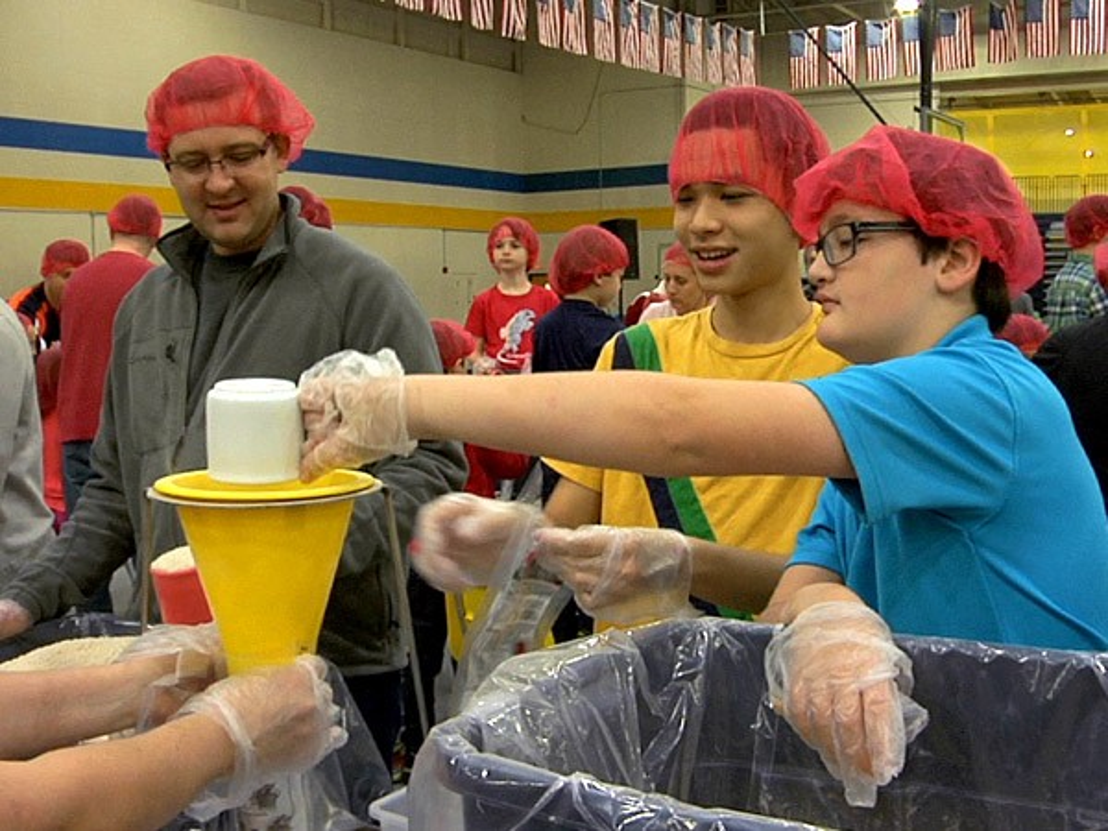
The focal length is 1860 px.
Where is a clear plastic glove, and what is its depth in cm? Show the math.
Position in the image: (846, 693)
Endpoints: (811, 606), (876, 802)
Apparent size = √((876 − 811)² + (802 − 606)²) = 206 px
Physical size ≈ 20.6 cm
Distance from the camera = focal length × physical size ÷ apparent size = 1860 × 20.6 ÷ 206 = 186.0 cm
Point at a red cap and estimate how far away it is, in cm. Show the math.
Position in the image: (929, 196)
Endpoints: (817, 165), (1038, 231)
Apparent size = √((1038 − 817)² + (231 − 165)²) = 231 px
Physical size ≈ 26.5 cm
Distance from the camera = focal length × physical size ÷ apparent size = 1860 × 26.5 ÷ 231 = 213.4 cm
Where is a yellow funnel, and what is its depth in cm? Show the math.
Position in the image: (264, 556)
Endpoints: (257, 486), (277, 663)
Apparent size = √((277 − 257)² + (663 − 486)²) = 178 px
Physical size ≈ 18.5 cm
Distance from the camera = focal length × physical size ÷ apparent size = 1860 × 18.5 ÷ 178 = 193.3 cm
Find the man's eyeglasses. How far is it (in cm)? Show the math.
Position in the image: (850, 237)
Endpoints: (813, 252), (913, 222)
Apparent size = √((913 − 813)² + (252 − 222)²) = 104 px
Physical size ≈ 12.0 cm
Distance from the camera = focal length × physical size ÷ apparent size = 1860 × 12.0 ÷ 104 = 214.6 cm
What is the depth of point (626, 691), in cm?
199.9
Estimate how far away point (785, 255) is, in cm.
267.1
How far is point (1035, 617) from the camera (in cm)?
203.1
